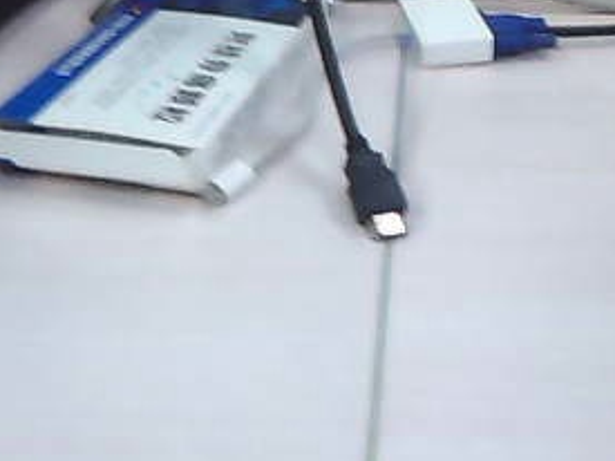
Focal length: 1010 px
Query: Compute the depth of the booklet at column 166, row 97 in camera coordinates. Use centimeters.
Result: 44.7 cm
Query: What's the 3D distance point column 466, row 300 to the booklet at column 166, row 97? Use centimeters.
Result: 16.8 cm
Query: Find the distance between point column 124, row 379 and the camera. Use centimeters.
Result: 33.0 cm
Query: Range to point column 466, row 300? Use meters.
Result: 0.361 m
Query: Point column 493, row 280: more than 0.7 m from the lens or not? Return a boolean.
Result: false
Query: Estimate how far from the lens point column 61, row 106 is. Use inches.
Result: 17.4 in
